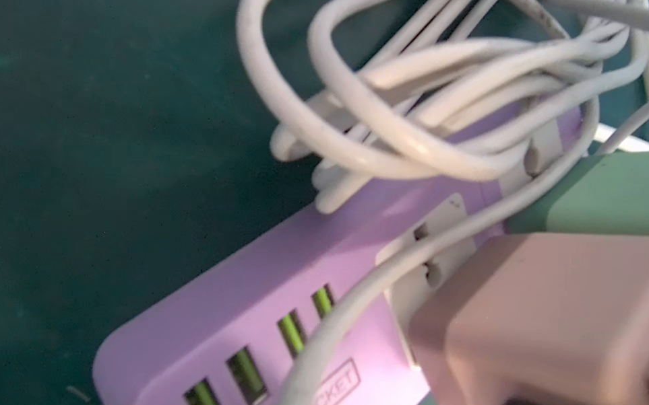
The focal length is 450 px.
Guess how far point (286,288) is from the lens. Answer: The depth of point (286,288) is 97 mm.
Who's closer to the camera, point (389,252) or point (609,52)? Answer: Between point (609,52) and point (389,252), the nearer to the camera turns out to be point (389,252).
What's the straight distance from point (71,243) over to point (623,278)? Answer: The distance from point (71,243) to point (623,278) is 119 mm.
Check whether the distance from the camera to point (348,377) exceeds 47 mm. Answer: yep
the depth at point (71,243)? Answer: In camera coordinates, point (71,243) has a depth of 97 mm.
